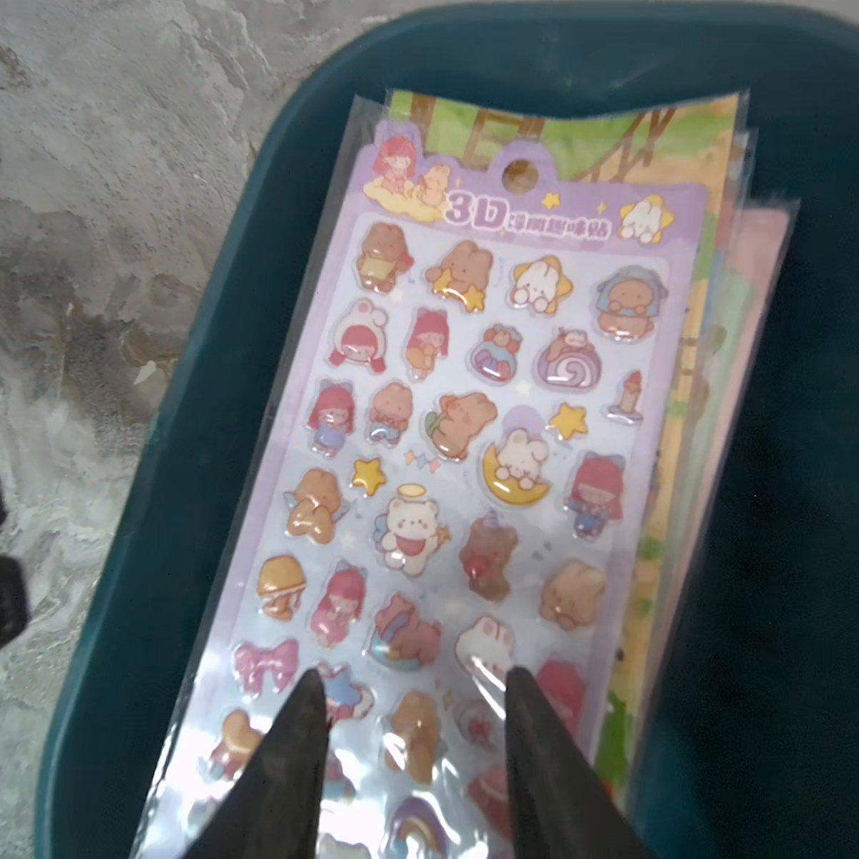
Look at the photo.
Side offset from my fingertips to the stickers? 0.014 m right.
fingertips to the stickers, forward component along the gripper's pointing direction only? 0.052 m.
